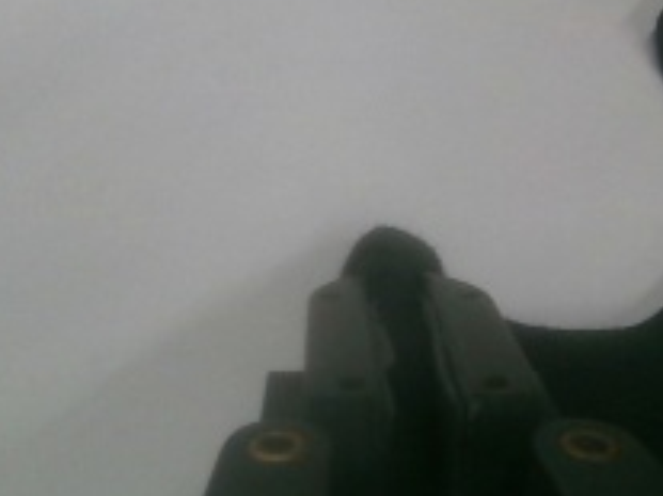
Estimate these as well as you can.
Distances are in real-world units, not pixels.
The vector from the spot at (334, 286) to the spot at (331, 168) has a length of 38 mm.
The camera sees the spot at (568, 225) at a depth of 137 mm.
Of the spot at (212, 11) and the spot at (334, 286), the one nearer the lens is the spot at (334, 286).
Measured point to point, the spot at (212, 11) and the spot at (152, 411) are 87 mm apart.
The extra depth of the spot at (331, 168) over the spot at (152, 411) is 31 mm.
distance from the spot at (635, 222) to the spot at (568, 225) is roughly 13 mm
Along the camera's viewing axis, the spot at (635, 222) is 136 mm out.
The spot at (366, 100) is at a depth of 143 mm.
